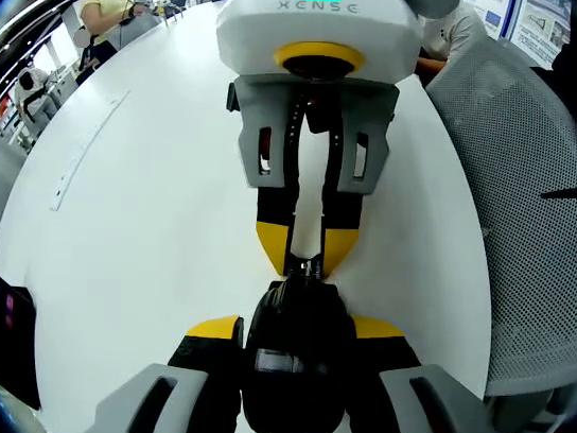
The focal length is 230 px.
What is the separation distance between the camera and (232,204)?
205 millimetres

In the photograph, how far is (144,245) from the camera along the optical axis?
190mm

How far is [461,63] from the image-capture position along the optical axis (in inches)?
7.60

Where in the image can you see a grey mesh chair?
(530, 223)

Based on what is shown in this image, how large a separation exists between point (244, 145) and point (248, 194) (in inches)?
3.36

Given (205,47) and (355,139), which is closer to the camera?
(355,139)

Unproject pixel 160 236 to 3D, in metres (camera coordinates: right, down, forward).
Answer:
(-0.126, 0.019, 0.194)

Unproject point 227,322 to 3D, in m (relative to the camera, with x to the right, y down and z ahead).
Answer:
(-0.030, 0.051, 0.098)

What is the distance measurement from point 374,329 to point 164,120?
1.163ft

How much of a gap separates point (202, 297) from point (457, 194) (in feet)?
0.904

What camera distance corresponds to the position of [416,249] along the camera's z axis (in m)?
0.176

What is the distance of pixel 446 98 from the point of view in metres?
0.242

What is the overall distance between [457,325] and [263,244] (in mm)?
188

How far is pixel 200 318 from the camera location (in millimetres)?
161

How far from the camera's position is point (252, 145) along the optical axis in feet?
0.413

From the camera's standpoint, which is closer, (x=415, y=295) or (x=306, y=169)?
(x=415, y=295)

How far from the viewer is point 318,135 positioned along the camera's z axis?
236 mm

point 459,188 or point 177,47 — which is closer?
point 459,188
